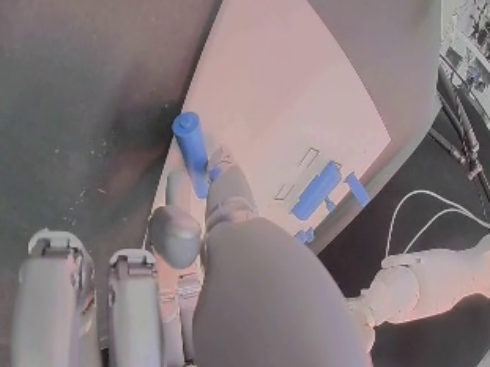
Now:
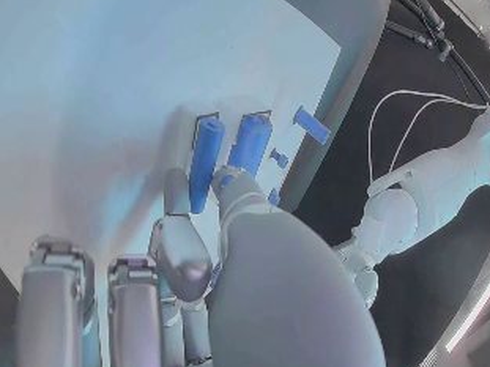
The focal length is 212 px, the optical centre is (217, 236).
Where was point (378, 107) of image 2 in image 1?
[405, 199]
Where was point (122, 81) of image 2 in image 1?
[290, 102]
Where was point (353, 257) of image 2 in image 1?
[357, 312]
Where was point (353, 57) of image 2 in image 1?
[397, 148]
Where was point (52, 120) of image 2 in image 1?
[257, 97]
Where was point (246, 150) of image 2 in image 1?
[324, 182]
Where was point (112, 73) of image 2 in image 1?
[289, 95]
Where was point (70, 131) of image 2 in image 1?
[258, 110]
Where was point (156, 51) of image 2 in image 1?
[309, 96]
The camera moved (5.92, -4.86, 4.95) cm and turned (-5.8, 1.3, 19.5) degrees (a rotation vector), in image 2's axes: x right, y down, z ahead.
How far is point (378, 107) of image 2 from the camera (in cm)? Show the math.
Same point in image 1: (405, 199)
Lens distortion: too large to triangulate
Depth by eye ~ 52.6 cm
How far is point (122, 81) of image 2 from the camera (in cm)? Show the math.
Same point in image 1: (290, 102)
Lens distortion: too large to triangulate
Depth by eye ~ 7.7 cm
